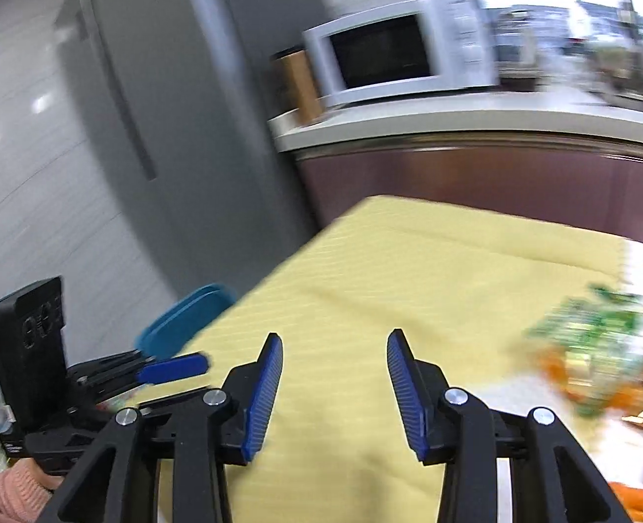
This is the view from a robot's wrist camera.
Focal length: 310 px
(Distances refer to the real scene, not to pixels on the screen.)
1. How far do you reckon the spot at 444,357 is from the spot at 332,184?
The distance is about 57.2 cm.
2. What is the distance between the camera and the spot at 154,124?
Close to 71.5 cm.
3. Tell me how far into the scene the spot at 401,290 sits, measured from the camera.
The spot at 401,290 sits about 27.5 cm away.
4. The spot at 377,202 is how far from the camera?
I'd estimate 42.6 cm.
